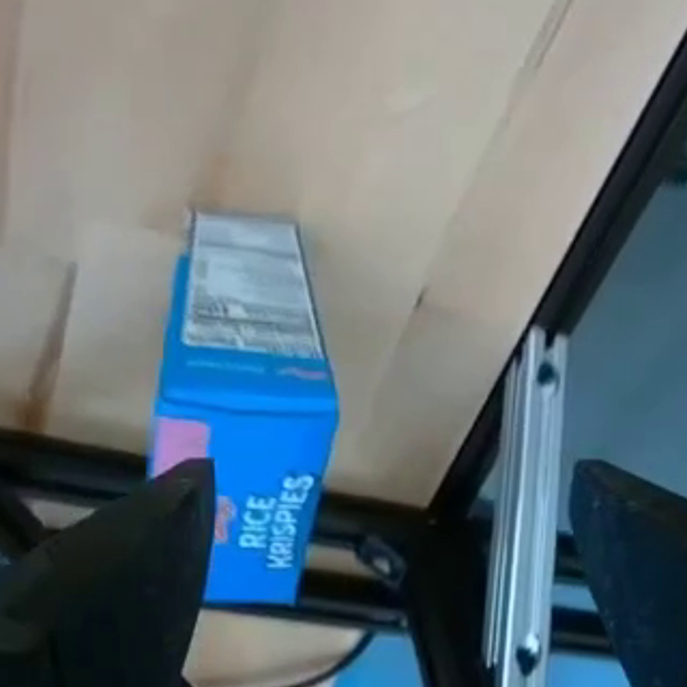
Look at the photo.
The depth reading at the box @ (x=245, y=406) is 16.9 centimetres.
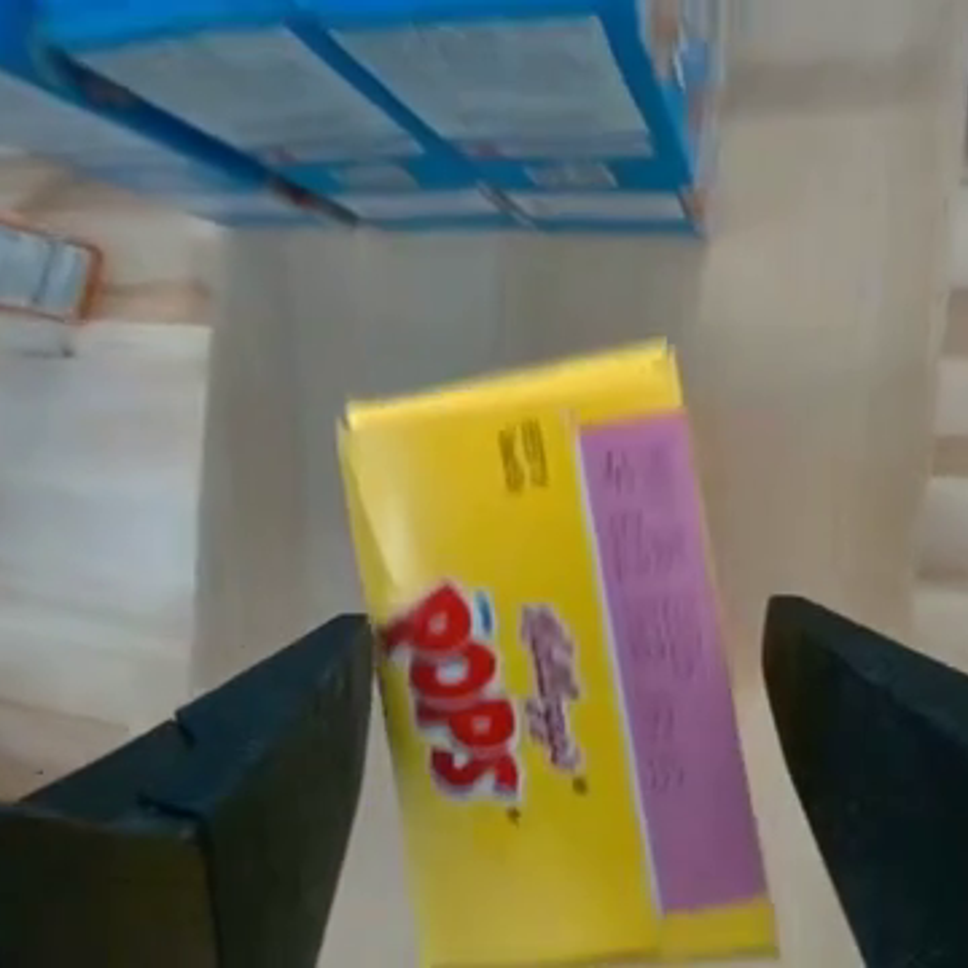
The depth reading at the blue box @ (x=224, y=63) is 13.4 centimetres.
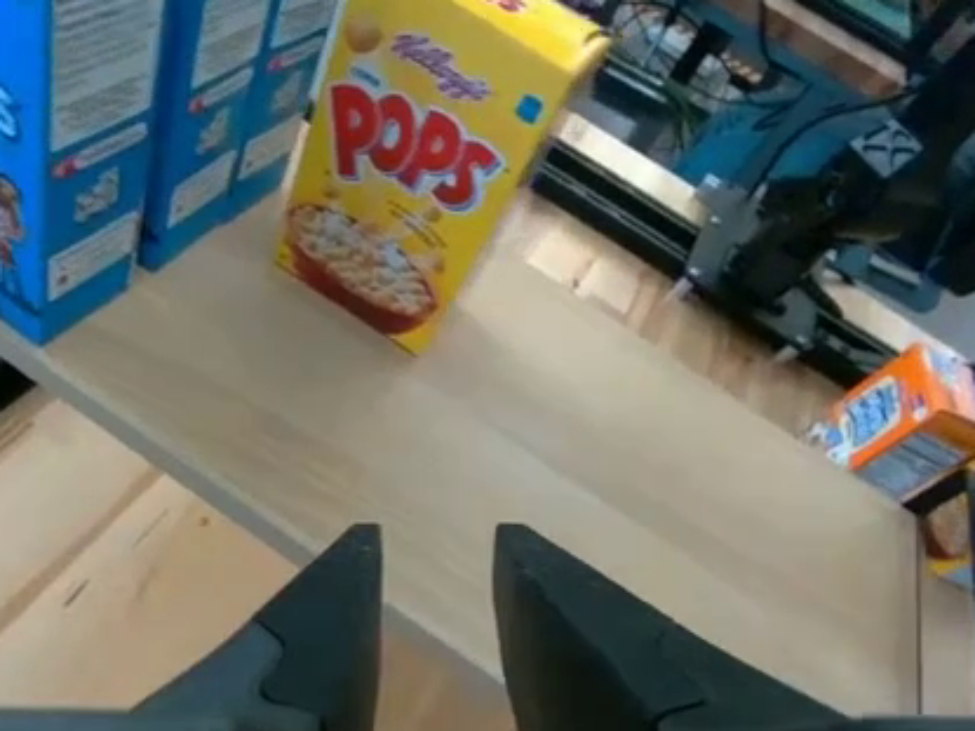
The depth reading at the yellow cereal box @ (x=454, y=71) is 22.6 centimetres.
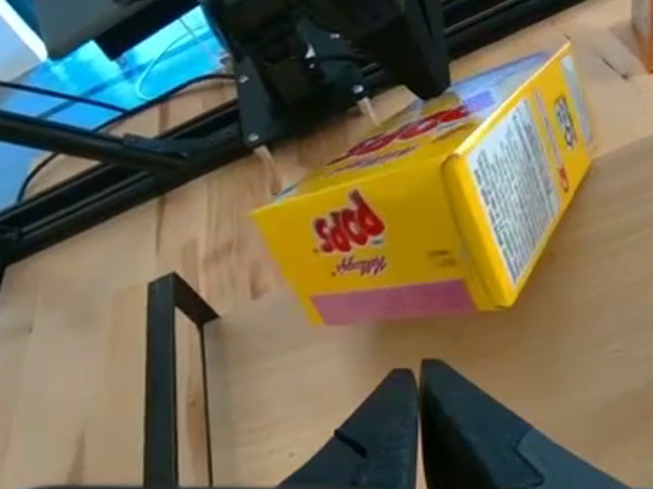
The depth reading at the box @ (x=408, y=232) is 14.0 centimetres.
